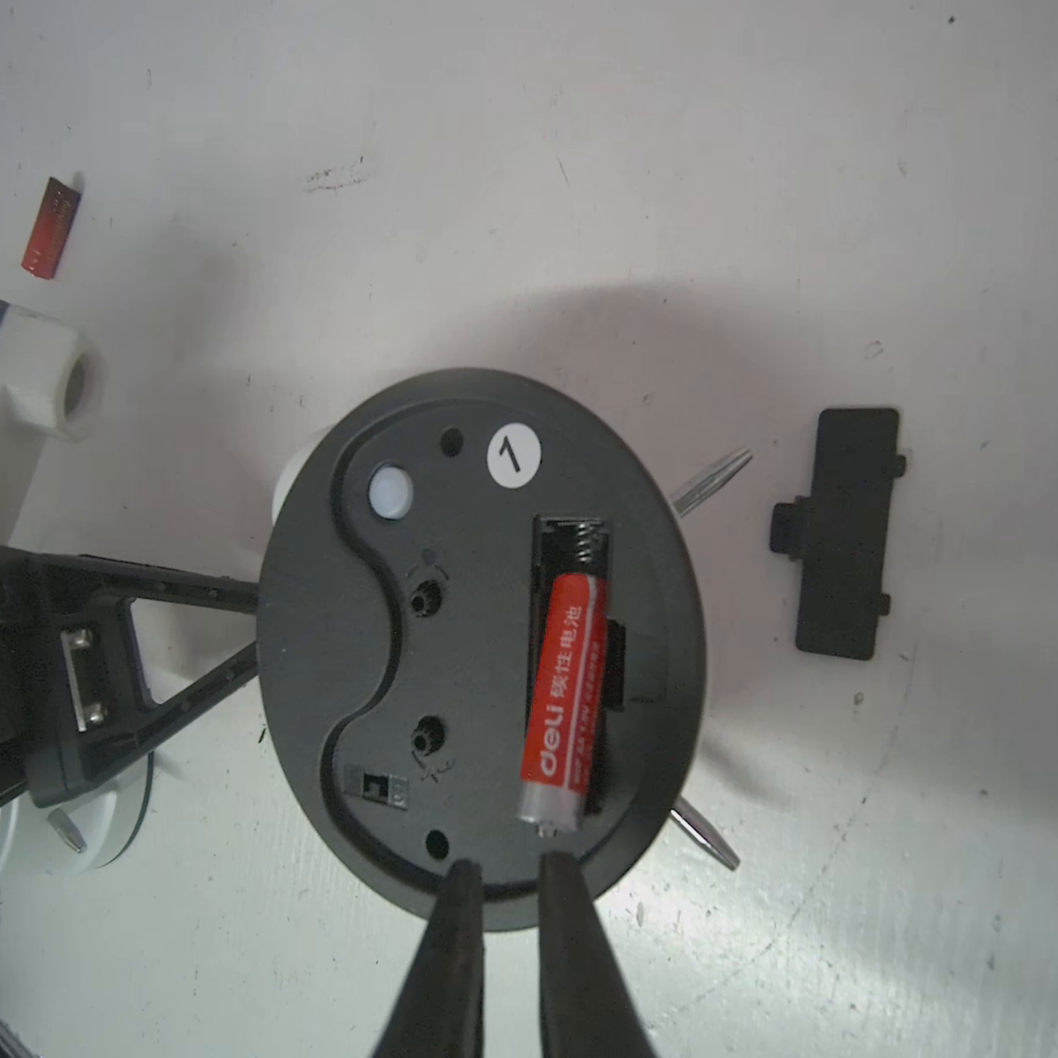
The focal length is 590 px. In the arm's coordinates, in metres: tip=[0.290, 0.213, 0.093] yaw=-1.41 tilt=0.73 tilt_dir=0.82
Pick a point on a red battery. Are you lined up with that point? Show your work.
Red battery: pixel (562, 697)
Going straight down, the gripper lands at: (527, 839)
Gap right in the image ≈ 0.007 m
Gap up in the image ≈ 0.025 m
Image right, in the arm's axes = (cos(yaw), sin(yaw)) = (cos(-1.41), sin(-1.41)) = (0.160, -0.987)
Image up, in the arm's axes = (-sin(yaw), cos(yaw)) = (0.987, 0.160)
Move = gap right × image right + gap up × image up = 0.007 × (0.160, -0.987) + 0.025 × (0.987, 0.160) = (0.026, -0.003) m
Goal = tip + move = (0.290, 0.213) + (0.026, -0.003) = (0.316, 0.210) m
Distance to move = √(0.026² + (-0.003)²) = 0.026 m
Lined up (within 0.02 m)? 0.026 ≥ 0.02, so no
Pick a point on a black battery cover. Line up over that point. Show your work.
Black battery cover: pixel (846, 532)
Going straight down, the gripper lands at: (527, 839)
Gap right in the image ≈ 0.058 m
Gap up in the image ≈ 0.060 m
Image right, in the arm's axes = (cos(yaw), sin(yaw)) = (cos(-1.41), sin(-1.41)) = (0.160, -0.987)
Image up, in the arm's axes = (-sin(yaw), cos(yaw)) = (0.987, 0.160)
Move = gap right × image right + gap up × image up = 0.058 × (0.160, -0.987) + 0.060 × (0.987, 0.160) = (0.068, -0.048) m
Goal = tip + move = (0.290, 0.213) + (0.068, -0.048) = (0.358, 0.165) m
Distance to move = √(0.068² + (-0.048)²) = 0.083 m
Lined up before the move (within 0.02 m)? 0.083 ≥ 0.02, so no
